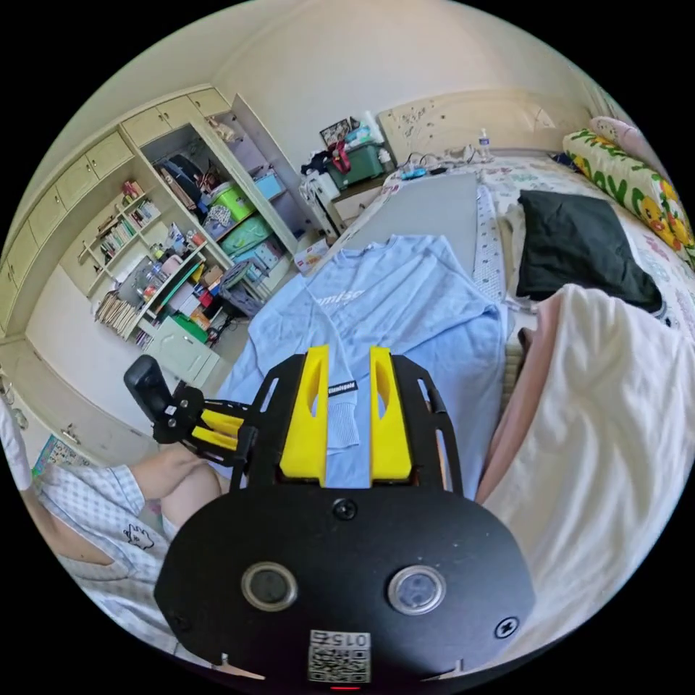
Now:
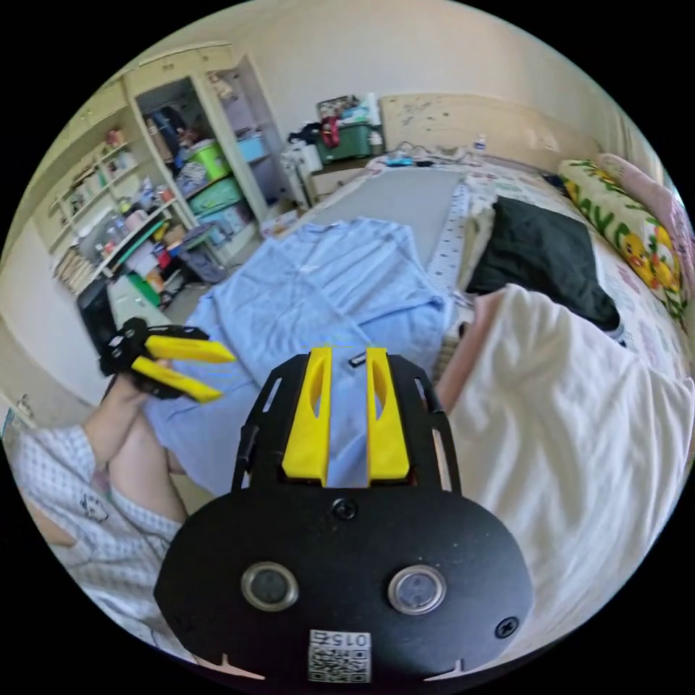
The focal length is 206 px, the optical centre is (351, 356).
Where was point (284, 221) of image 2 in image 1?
[316, 251]
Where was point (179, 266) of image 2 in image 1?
[221, 303]
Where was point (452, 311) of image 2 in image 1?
[508, 318]
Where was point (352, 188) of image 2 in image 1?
[375, 209]
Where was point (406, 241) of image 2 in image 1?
[445, 253]
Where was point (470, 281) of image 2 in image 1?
[519, 284]
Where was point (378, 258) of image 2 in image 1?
[423, 274]
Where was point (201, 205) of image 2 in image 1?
[233, 246]
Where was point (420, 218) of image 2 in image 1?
[453, 227]
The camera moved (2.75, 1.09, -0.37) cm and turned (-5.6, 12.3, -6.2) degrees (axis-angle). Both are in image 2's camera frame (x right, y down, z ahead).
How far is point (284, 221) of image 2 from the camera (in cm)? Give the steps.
Same point in image 1: (316, 251)
Lens distortion: too large to triangulate
Depth ≈ 188.0 cm
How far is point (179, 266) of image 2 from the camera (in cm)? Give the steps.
Same point in image 1: (221, 303)
Lens distortion: too large to triangulate
Depth ≈ 185.2 cm
